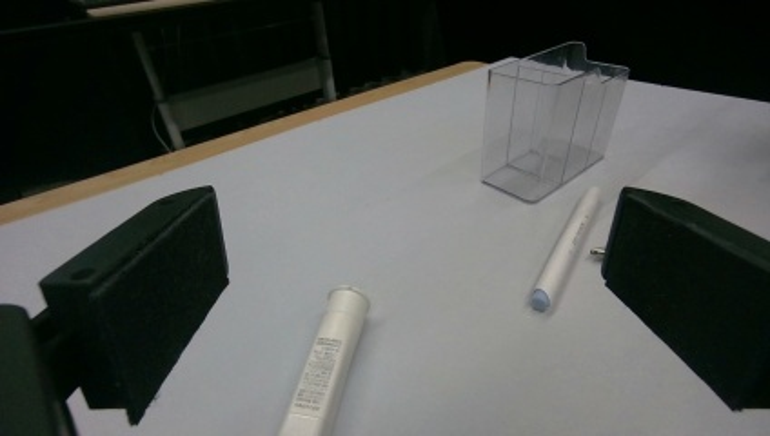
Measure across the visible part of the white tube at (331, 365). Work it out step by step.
Real size ~ 2.1 cm
Endpoints: (308, 358), (346, 371)
Size in pixels = sqrt((346 - 308)**2 + (371 - 358)**2) = 40 px
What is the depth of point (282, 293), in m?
0.274
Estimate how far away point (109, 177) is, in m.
0.481
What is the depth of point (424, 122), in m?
0.501
